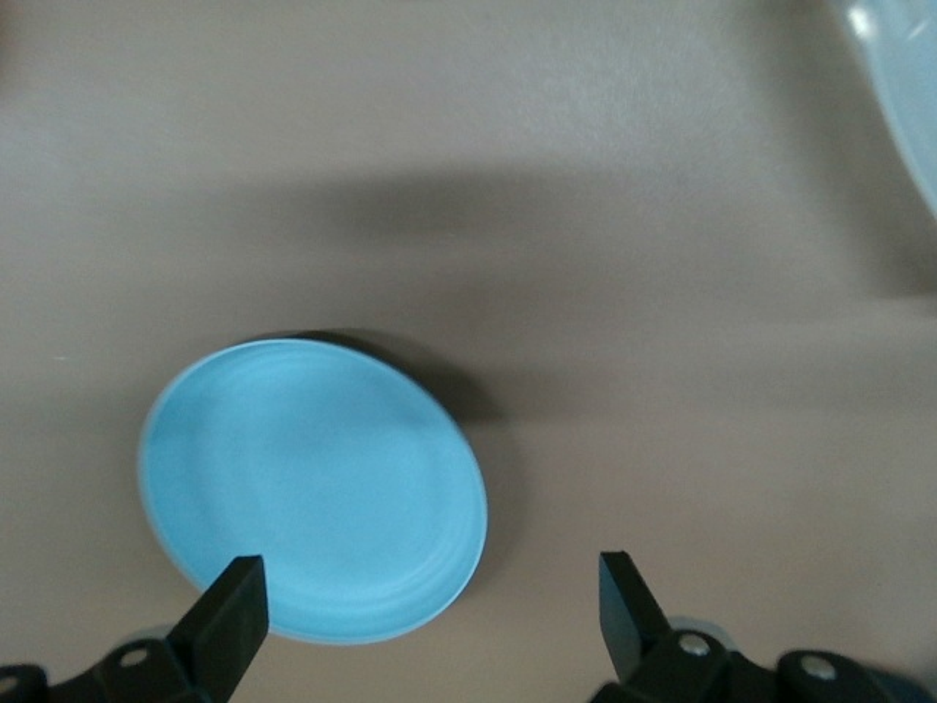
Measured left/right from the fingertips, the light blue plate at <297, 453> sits 91 mm left.
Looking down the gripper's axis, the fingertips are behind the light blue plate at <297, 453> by 171 mm.
